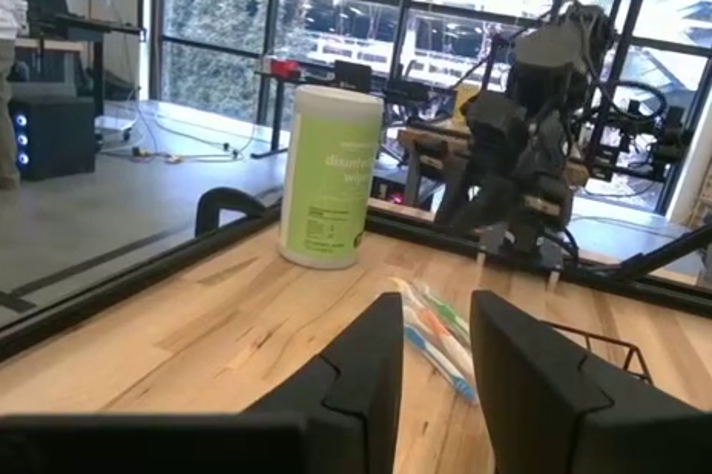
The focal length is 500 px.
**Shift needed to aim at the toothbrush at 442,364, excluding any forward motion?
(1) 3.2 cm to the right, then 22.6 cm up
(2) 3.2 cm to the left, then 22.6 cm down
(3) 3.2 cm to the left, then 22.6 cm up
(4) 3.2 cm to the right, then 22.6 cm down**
(4) 3.2 cm to the right, then 22.6 cm down

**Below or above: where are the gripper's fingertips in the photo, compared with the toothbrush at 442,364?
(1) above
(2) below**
(1) above

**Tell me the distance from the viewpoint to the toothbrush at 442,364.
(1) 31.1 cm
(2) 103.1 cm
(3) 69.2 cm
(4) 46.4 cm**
(4) 46.4 cm

